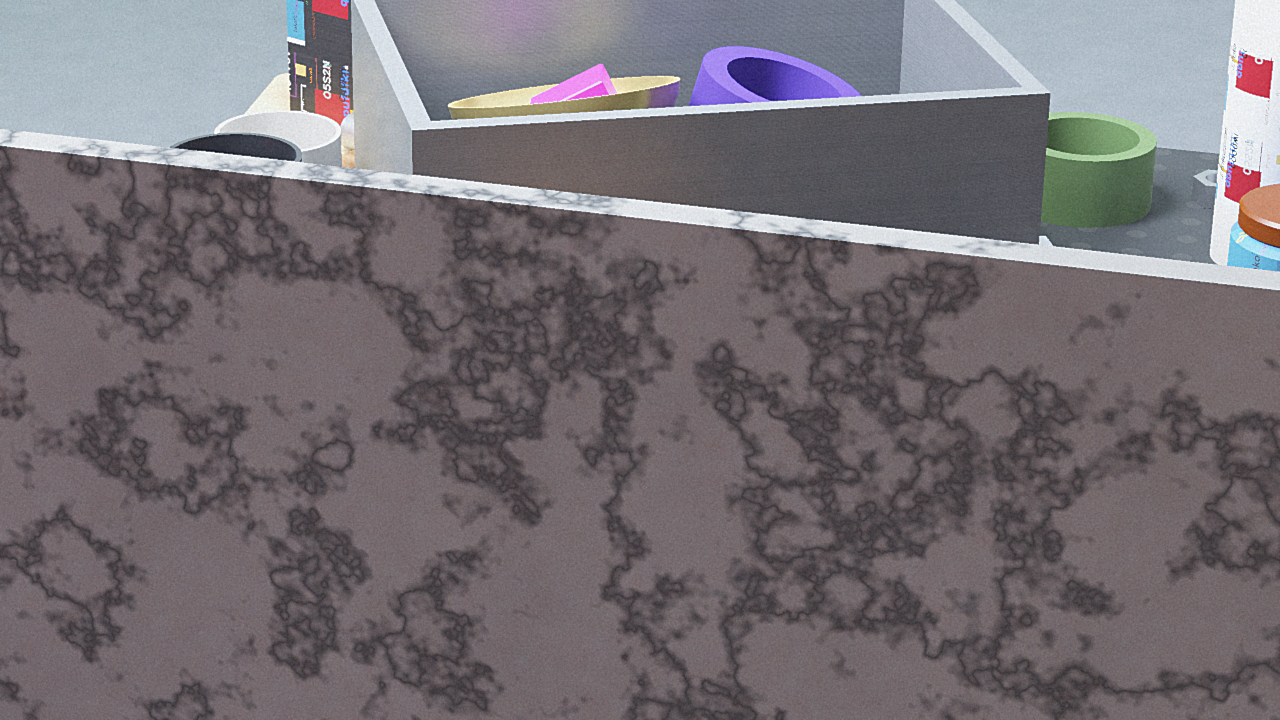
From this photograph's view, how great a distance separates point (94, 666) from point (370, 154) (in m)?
0.536

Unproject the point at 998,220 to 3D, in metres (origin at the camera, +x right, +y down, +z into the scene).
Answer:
(0.215, -0.083, 1.816)

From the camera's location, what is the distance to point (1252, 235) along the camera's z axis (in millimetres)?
1780

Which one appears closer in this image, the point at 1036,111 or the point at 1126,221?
the point at 1036,111

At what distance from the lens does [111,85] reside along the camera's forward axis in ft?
14.460

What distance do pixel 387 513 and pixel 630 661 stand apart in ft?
0.424

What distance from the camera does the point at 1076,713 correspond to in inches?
52.24

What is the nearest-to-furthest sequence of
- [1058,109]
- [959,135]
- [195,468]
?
[195,468], [959,135], [1058,109]

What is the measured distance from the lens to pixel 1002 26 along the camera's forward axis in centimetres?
473.6

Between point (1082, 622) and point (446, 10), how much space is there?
0.788 m

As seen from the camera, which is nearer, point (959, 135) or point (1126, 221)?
point (959, 135)

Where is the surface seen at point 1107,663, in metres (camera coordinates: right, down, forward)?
(0.202, 0.131, 1.313)

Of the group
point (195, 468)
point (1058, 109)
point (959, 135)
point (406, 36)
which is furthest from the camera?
point (1058, 109)

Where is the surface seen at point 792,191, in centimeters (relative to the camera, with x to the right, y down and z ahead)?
(8.9, -9.9, 177.8)

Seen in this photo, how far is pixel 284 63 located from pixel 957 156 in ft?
9.285

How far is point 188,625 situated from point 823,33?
752 mm

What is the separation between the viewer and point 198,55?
178.68 inches

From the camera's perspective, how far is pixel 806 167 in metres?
1.774

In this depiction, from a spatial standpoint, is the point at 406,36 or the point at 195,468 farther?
the point at 406,36

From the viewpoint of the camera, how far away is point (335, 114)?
220.4 cm

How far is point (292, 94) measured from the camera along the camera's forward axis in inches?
87.55

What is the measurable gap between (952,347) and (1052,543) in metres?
0.098

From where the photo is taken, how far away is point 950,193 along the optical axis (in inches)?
70.92
